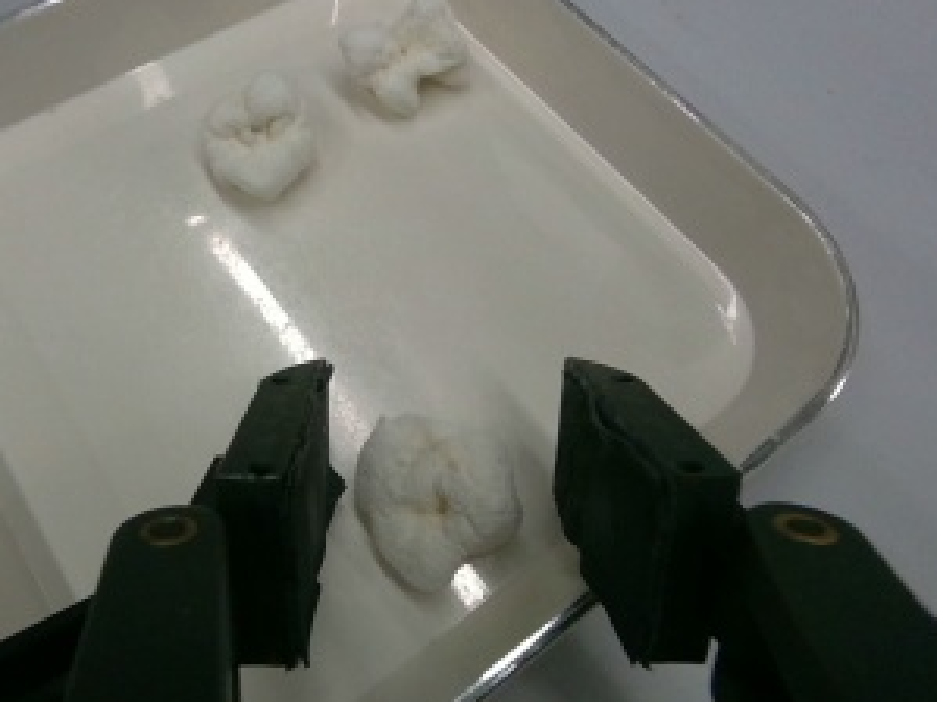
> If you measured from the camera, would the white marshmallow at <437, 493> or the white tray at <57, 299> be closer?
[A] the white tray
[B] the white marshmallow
[B] the white marshmallow
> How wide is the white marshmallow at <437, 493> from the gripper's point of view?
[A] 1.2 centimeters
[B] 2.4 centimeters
[B] 2.4 centimeters
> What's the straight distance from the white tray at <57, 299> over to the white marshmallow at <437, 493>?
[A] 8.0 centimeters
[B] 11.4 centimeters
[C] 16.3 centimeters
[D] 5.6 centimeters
[A] 8.0 centimeters
